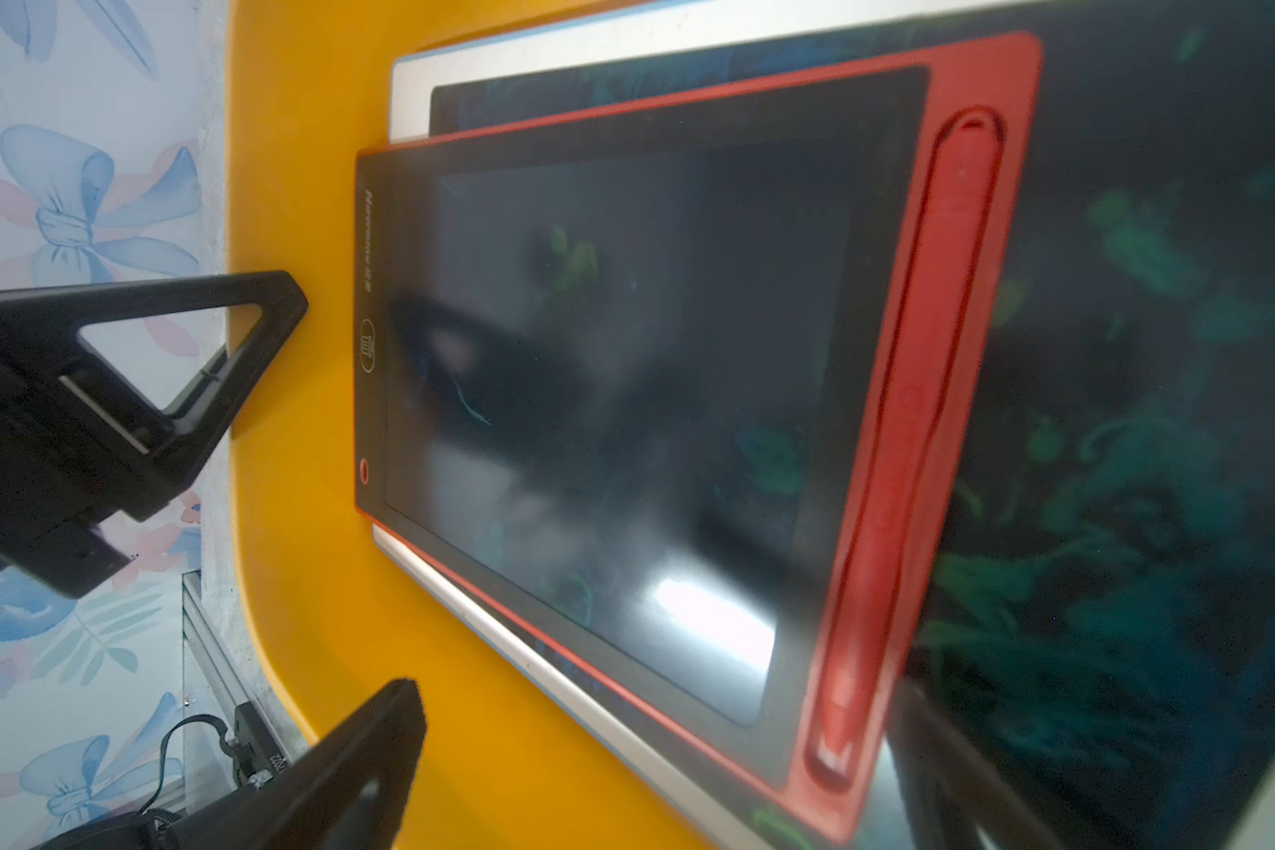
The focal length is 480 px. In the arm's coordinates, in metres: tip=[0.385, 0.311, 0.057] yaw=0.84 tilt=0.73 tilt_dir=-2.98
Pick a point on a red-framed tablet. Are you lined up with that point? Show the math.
Red-framed tablet: pixel (672, 294)
Going straight down, the gripper lands at: (719, 660)
Offset right in the image: about -0.011 m
Offset up in the image: about 0.079 m
Image right, in the arm's axes = (cos(yaw), sin(yaw)) = (cos(0.84), sin(0.84)) = (0.667, 0.745)
Image up, in the arm's axes = (-sin(yaw), cos(yaw)) = (-0.745, 0.667)
Move = offset right * image right + offset up * image up = -0.011 * (0.667, 0.745) + 0.079 * (-0.745, 0.667) = (-0.066, 0.044) m
Goal = tip + move = (0.385, 0.311) + (-0.066, 0.044) = (0.319, 0.355) m
Length of the move = sqrt((-0.066)^2 + 0.044^2) = 0.079 m
Lined up (within 0.02 m)? 0.079 >= 0.02, so no
